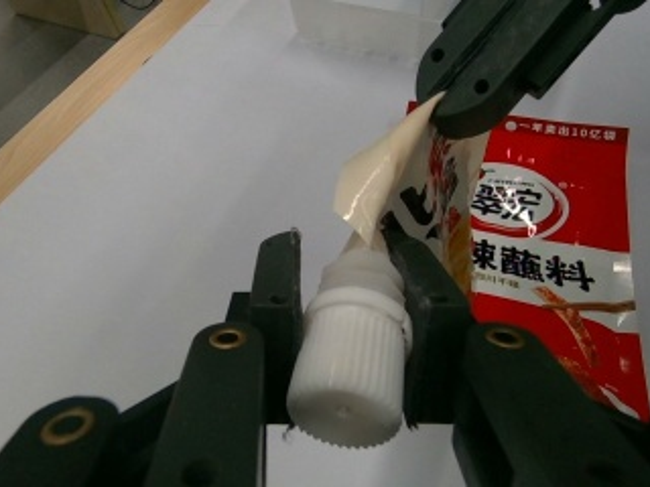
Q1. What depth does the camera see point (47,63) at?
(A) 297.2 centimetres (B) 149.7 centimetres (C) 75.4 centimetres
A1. (B)

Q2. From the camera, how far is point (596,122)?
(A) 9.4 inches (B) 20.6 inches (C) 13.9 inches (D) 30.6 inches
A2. (C)

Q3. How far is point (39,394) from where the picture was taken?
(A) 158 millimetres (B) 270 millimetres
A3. (B)

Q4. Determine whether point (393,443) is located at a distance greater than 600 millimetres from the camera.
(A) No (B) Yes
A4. (A)

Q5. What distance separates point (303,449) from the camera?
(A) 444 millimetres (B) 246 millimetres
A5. (B)

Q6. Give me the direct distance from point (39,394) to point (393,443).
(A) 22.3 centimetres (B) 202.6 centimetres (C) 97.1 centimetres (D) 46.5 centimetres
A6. (A)

